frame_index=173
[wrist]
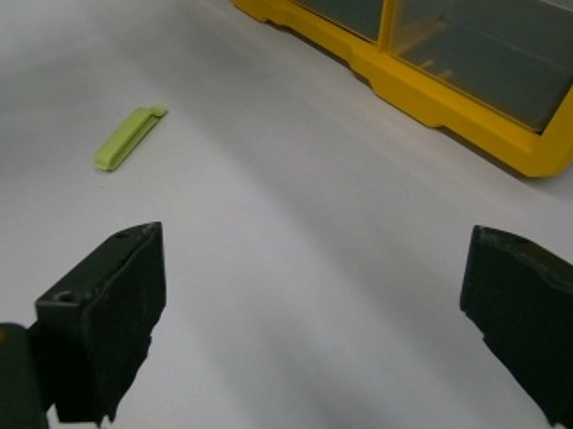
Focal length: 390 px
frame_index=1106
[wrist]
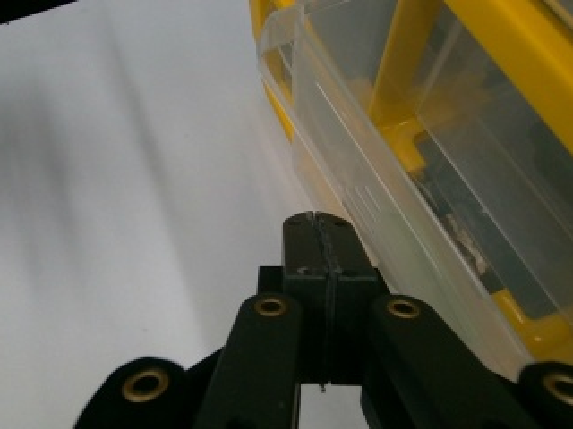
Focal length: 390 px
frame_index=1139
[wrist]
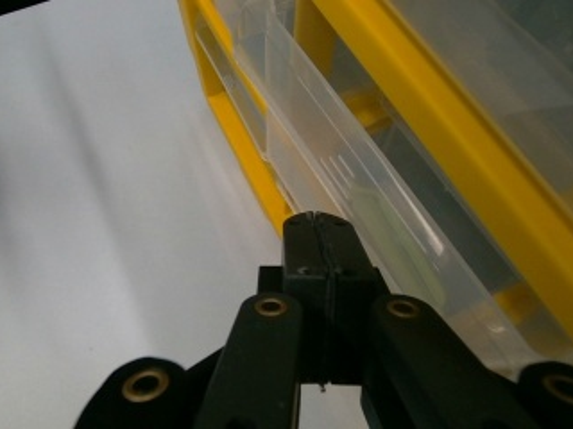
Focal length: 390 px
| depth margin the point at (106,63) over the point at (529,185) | 0.283 m |
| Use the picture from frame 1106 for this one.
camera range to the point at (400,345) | 0.065 m |
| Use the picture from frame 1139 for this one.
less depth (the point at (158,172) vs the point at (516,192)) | the point at (516,192) |
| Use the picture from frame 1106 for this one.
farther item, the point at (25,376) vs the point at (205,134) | the point at (205,134) |
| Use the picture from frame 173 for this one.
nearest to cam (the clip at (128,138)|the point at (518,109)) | the point at (518,109) |
